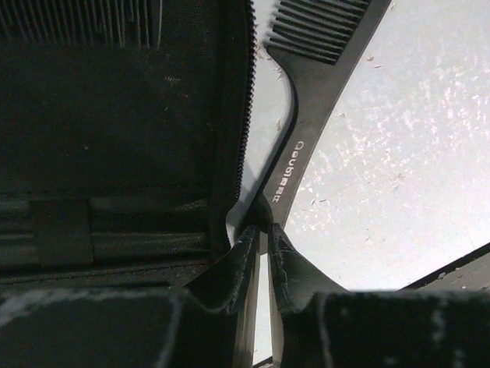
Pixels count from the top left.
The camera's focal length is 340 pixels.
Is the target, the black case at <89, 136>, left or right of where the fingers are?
Left.
